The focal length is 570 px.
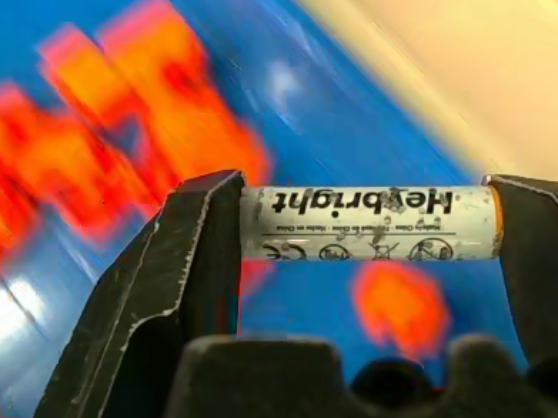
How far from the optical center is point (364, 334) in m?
0.196

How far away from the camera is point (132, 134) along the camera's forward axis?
21.1 centimetres

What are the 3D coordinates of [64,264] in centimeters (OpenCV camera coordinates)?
(-7.5, 1.9, 20.5)

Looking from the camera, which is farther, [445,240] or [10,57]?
[10,57]

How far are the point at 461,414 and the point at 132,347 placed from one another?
3.4 centimetres

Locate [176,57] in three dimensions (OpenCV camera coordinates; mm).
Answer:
(-39, -58, 215)

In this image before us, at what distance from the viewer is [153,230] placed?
3.02 inches

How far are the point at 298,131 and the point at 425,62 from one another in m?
0.067

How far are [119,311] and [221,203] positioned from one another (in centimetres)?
3.0

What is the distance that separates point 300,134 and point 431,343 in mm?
90

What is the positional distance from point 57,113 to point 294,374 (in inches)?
7.35

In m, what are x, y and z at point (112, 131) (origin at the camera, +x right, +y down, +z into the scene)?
(-0.061, -0.029, 0.211)

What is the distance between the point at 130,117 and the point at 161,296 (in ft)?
0.521

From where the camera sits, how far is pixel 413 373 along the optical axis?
61 millimetres

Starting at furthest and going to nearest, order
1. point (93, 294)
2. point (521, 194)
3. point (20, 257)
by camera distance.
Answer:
point (20, 257)
point (521, 194)
point (93, 294)

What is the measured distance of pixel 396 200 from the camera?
0.101m

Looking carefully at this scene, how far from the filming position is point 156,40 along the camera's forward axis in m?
0.215

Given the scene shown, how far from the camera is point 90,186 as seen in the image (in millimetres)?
207

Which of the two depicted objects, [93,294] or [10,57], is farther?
[10,57]

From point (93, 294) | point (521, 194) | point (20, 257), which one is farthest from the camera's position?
point (20, 257)

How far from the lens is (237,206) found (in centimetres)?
10.1

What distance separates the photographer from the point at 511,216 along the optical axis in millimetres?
93

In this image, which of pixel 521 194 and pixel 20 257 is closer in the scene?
pixel 521 194
